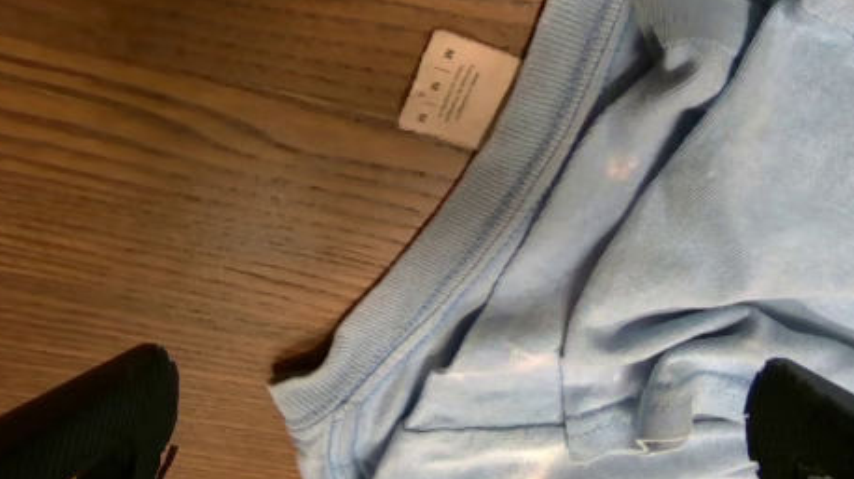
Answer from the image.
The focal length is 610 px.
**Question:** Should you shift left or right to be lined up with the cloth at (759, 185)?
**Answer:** right

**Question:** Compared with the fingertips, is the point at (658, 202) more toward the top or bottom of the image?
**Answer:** top

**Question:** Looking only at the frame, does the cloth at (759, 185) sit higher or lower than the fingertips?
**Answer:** higher

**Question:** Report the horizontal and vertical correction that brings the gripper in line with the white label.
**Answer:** 0.001 m right and 0.028 m up

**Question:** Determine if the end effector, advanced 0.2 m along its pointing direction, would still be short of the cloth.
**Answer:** no

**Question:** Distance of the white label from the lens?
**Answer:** 0.149 m

